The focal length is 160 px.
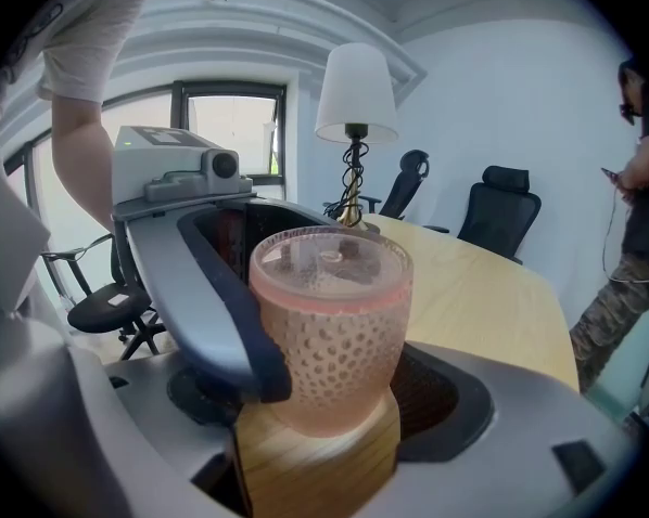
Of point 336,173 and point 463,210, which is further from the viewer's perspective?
point 336,173

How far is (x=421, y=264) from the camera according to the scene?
254 mm

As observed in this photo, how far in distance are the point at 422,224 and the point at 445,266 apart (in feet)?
4.415

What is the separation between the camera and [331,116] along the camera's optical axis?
215mm

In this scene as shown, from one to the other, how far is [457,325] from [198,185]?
266 mm

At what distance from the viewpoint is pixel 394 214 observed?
1.145 meters

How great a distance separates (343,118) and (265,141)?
1.605 m

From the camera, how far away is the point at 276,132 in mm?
1243

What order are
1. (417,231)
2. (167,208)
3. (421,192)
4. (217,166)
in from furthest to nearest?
(421,192) → (417,231) → (217,166) → (167,208)

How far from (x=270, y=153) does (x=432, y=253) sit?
1.745 meters

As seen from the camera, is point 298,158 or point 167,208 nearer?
point 167,208

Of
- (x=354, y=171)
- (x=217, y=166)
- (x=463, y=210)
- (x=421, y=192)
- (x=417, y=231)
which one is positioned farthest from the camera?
(x=421, y=192)

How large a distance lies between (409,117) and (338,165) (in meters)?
0.862

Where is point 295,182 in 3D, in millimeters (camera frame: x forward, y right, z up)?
(1230, -226, 611)

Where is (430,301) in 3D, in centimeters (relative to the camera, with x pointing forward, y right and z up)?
(17.3, 12.5, -5.0)

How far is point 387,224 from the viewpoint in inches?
18.94

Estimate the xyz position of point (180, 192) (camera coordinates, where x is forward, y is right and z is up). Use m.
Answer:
(0.090, -0.103, 0.048)

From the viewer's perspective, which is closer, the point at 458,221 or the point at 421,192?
the point at 458,221

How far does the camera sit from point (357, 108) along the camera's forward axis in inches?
7.82

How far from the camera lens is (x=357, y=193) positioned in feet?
1.034

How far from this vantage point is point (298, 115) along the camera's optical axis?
3.270ft

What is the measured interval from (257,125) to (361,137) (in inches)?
61.43

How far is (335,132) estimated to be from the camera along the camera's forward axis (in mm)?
282
